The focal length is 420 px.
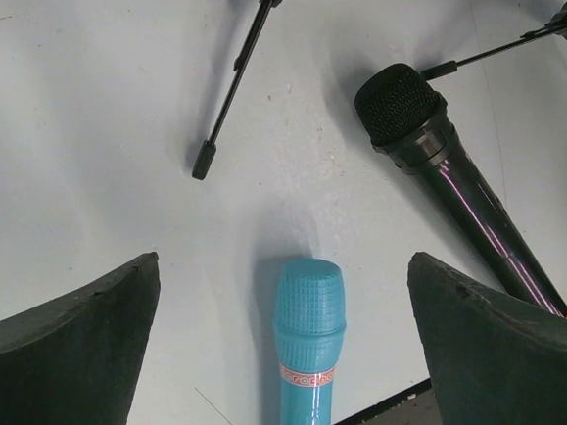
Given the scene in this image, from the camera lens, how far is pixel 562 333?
0.076 m

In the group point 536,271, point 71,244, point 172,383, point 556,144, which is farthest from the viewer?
point 556,144

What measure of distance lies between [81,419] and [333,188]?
20.9cm

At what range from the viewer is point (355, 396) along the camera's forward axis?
1.019 ft

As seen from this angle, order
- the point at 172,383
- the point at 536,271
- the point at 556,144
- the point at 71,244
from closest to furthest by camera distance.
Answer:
the point at 71,244, the point at 172,383, the point at 536,271, the point at 556,144

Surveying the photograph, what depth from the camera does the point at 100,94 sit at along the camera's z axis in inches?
9.05

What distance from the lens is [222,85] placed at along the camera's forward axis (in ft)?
0.810

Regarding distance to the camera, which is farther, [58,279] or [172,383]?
[172,383]

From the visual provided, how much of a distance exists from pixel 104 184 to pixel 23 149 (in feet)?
0.145

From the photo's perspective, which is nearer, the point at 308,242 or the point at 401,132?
the point at 401,132

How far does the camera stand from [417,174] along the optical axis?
261 mm

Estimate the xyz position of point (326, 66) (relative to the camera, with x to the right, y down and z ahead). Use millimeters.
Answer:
(27, -92, 262)

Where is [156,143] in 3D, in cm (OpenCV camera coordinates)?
(-7.3, -4.0, 24.2)

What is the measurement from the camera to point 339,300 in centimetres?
24.9

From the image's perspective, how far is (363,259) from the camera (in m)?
0.293

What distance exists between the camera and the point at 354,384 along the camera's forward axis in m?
0.308

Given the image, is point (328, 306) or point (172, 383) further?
point (172, 383)

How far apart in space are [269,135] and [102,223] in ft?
0.364

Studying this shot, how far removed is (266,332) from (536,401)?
0.221m

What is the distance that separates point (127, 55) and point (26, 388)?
0.199m

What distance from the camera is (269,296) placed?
27.8 cm

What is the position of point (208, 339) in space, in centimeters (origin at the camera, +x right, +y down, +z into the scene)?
(-4.8, 8.1, 27.1)

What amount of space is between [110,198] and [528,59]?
0.303 metres
